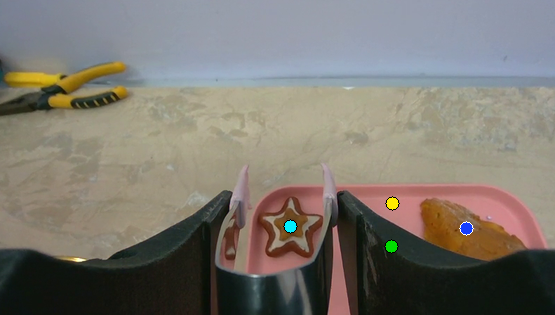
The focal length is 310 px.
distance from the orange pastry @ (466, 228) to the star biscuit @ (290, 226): 130 mm.
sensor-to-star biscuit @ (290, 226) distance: 235 mm.
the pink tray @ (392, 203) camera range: 251 mm.
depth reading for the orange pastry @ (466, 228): 215 mm.
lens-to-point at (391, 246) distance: 78 mm.
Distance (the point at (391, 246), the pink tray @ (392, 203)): 186 mm.
